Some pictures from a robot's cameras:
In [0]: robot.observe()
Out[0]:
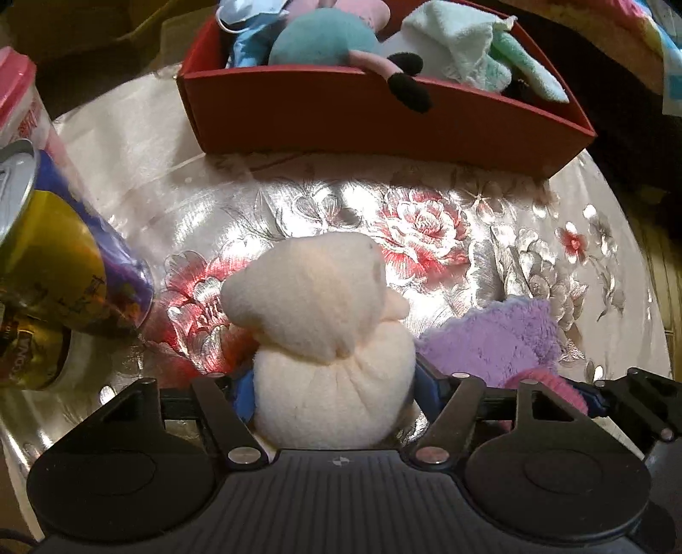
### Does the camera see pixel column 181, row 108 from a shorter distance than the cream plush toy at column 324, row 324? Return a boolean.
false

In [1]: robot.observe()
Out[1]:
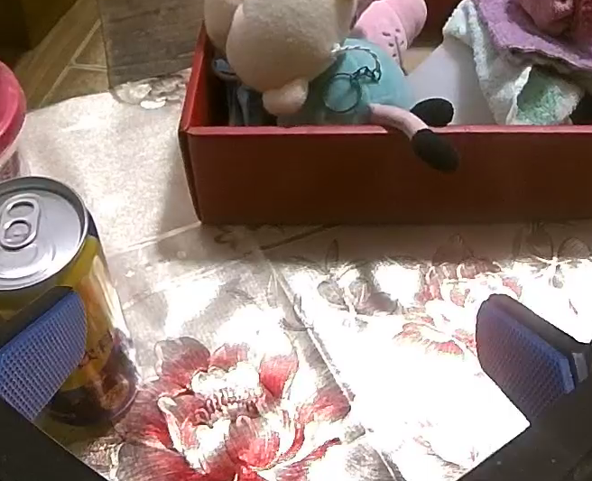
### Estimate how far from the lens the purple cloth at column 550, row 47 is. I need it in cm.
That's 33.5 cm.

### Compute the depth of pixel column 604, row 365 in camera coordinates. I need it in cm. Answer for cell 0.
Depth: 19.1 cm.

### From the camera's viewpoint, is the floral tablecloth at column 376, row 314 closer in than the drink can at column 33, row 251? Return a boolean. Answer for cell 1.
false

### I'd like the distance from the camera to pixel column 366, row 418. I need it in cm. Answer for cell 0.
The depth is 10.7 cm.

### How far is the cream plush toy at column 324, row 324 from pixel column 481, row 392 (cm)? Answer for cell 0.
Approximately 5.6 cm.

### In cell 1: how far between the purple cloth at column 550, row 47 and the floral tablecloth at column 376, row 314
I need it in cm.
Around 16.9 cm.

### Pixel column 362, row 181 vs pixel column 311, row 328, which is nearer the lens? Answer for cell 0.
Pixel column 311, row 328, by the look of it.

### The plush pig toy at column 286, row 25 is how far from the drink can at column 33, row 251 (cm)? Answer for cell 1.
Straight line: 15.7 cm.

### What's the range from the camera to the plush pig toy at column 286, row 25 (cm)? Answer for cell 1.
30.2 cm or so.

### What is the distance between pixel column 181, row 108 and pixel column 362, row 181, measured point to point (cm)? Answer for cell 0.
They're about 15.7 cm apart.

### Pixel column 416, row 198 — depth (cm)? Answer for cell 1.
Approximately 35.2 cm.

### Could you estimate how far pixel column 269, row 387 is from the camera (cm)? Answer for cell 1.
Estimated at 31.3 cm.

